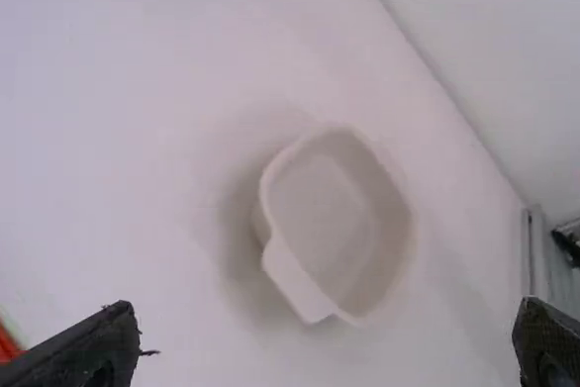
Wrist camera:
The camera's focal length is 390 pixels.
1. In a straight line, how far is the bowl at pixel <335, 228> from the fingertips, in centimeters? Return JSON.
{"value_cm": 26.7}
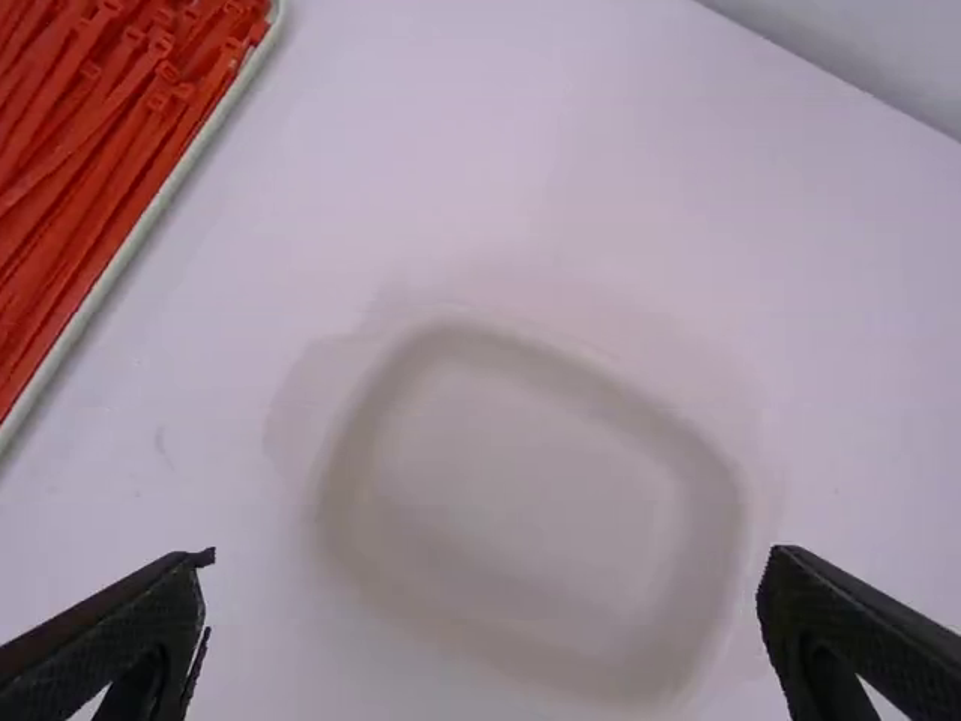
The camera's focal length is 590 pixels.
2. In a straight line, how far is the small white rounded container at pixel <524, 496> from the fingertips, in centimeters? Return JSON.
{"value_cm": 19.5}
